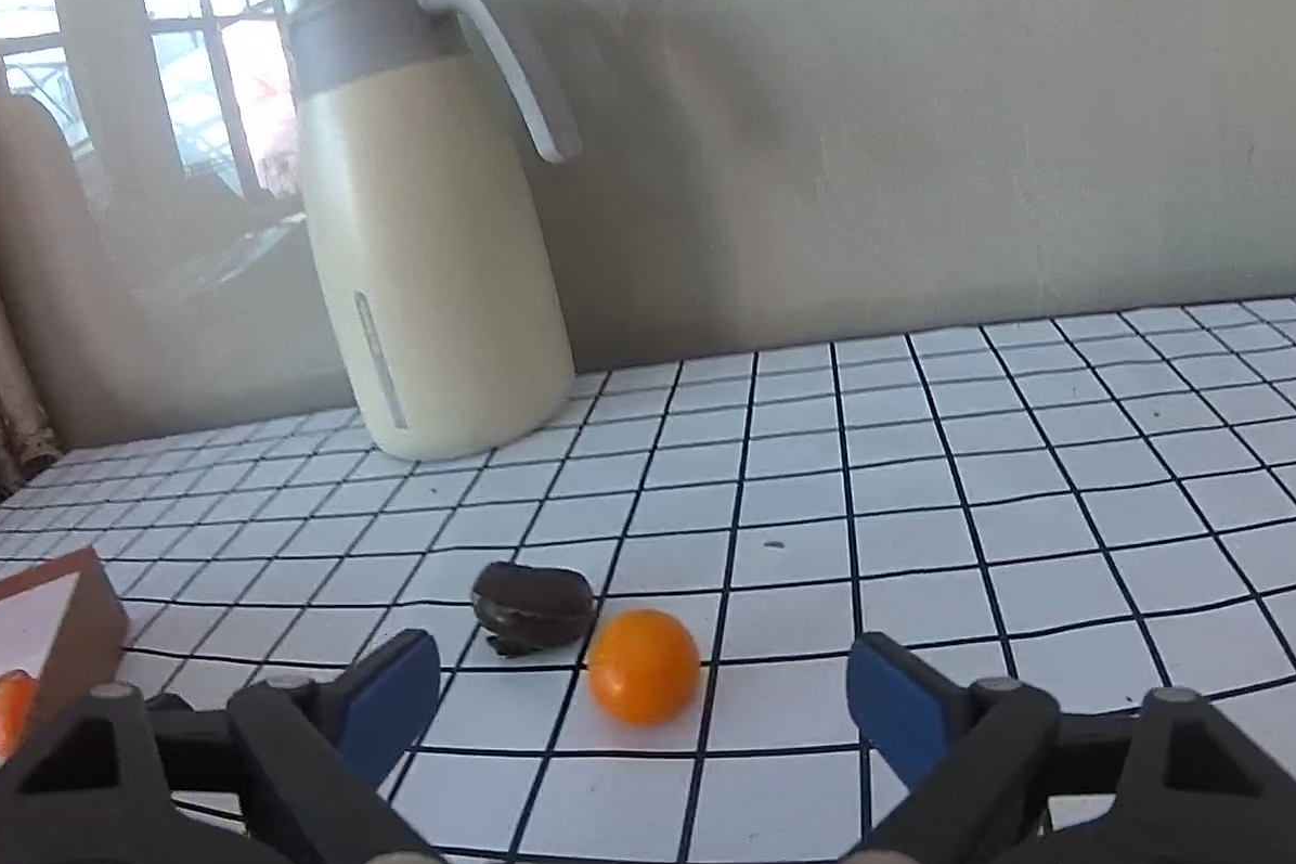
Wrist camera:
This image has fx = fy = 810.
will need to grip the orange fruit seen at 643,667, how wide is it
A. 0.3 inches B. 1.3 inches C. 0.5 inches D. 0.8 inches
B.
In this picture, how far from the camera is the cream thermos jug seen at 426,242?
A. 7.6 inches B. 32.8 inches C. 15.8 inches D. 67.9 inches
C.
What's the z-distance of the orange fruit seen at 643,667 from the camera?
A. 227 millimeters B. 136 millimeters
A.
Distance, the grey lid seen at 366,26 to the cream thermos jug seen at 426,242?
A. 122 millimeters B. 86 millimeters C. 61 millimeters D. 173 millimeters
A.
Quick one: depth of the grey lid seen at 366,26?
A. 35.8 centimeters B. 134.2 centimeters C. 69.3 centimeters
A.
